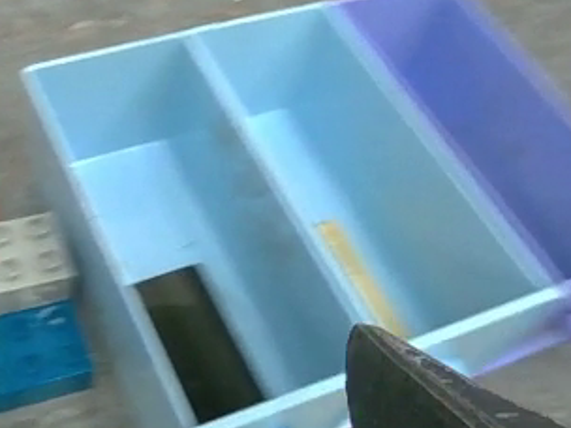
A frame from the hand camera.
The spot at (459, 353) sits 32 cm from the camera.
The picture puts the spot at (378, 226) at a depth of 39 cm.
In this photo, of the spot at (57, 177) and the spot at (190, 168), the more distant one is the spot at (190, 168).
The distance from the camera to the spot at (344, 160) is 40 cm.
